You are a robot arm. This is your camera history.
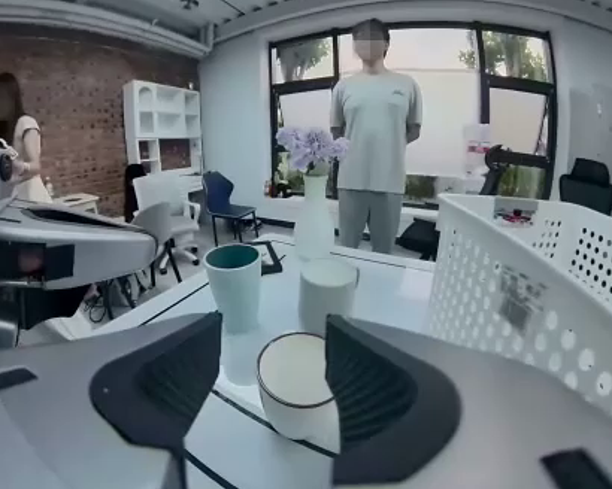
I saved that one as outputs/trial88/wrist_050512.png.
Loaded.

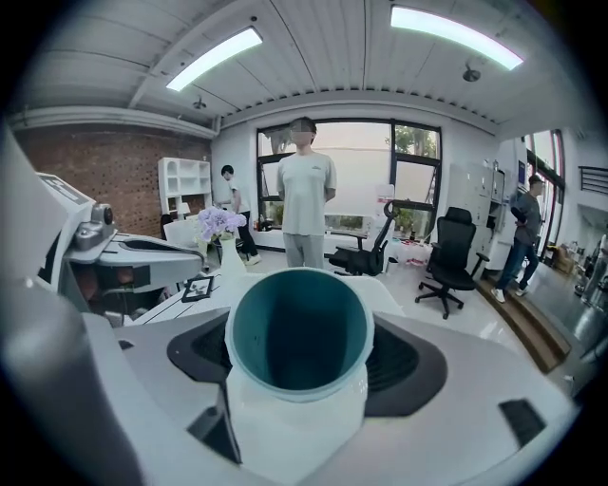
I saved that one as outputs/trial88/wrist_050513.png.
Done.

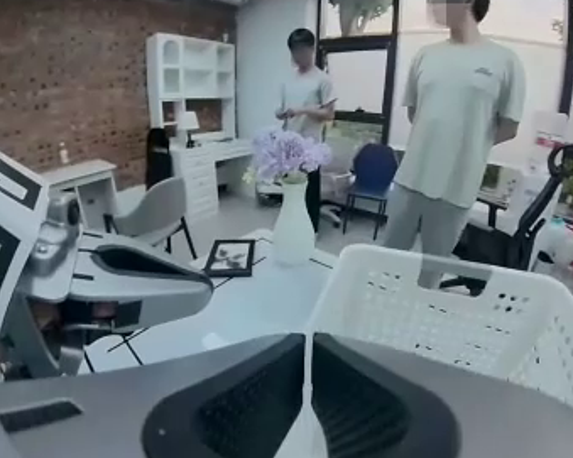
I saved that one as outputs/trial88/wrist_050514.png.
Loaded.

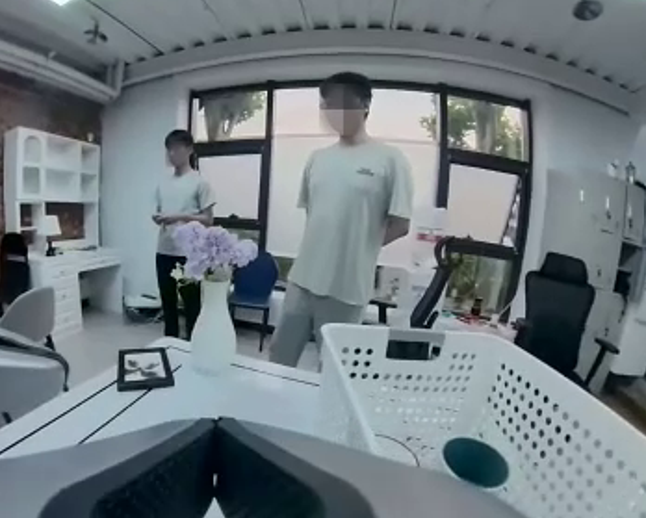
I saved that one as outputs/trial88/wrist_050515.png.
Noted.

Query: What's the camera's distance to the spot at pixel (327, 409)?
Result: Roughly 0.9 ft
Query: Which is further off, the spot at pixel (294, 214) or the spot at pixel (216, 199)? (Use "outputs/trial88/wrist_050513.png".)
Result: The spot at pixel (216, 199)
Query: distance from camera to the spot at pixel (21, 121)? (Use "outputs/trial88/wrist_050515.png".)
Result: Roughly 4.9 ft
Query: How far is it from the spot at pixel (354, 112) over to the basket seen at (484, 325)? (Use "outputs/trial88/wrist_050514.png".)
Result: Roughly 9.5 ft
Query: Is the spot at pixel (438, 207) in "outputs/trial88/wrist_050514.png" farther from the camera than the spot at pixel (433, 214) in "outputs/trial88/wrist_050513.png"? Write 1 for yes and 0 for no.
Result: 0
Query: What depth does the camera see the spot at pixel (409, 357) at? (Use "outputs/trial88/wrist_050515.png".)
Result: Roughly 1.2 ft
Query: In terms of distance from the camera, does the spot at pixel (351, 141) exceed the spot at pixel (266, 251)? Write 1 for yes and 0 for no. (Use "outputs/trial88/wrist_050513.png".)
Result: 0
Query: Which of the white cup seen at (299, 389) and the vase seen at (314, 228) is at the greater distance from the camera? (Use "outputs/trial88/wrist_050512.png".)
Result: The vase
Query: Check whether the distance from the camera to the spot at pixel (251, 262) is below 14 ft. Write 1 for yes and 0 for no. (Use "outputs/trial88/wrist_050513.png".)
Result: 1
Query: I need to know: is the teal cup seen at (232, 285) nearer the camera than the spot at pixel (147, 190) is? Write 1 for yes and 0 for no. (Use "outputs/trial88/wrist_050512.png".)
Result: 1
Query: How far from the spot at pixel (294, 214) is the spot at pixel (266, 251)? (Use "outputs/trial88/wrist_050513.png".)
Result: Roughly 6.6 ft
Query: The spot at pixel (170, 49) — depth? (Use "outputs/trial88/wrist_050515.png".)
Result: Roughly 7.5 ft
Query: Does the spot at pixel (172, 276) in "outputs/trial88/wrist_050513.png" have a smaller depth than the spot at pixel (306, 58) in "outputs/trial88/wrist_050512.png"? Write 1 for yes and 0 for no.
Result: 1
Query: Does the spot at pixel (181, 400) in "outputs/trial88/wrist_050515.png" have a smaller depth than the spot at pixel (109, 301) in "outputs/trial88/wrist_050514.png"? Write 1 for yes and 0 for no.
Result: 0
